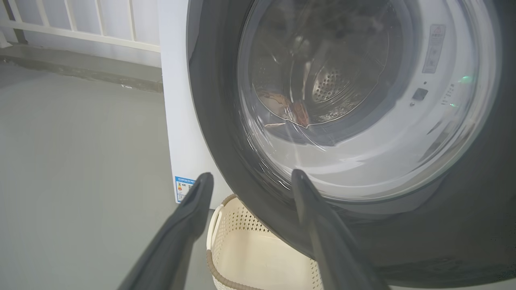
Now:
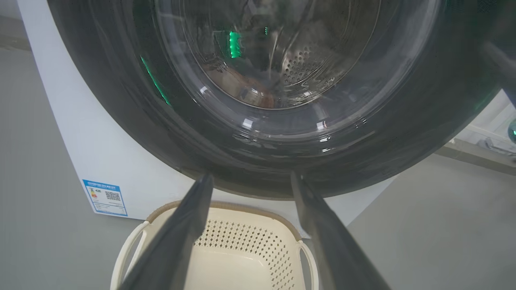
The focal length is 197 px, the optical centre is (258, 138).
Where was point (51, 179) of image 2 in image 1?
[142, 178]
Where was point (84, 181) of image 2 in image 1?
[176, 177]
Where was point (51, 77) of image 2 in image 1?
[169, 106]
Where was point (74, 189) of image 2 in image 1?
[158, 186]
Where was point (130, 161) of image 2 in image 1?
[210, 161]
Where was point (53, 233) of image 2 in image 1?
[148, 216]
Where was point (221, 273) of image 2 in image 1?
[272, 252]
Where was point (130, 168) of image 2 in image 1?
[209, 166]
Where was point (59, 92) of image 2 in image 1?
[172, 115]
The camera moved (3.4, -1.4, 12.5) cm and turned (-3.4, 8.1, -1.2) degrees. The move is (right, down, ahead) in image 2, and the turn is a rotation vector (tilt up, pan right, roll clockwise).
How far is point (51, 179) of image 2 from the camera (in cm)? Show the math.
Same point in image 1: (142, 178)
Lens distortion: too large to triangulate
Depth ≈ 43.8 cm
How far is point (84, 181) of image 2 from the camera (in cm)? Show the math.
Same point in image 1: (176, 177)
Lens distortion: too large to triangulate
Depth ≈ 35.0 cm
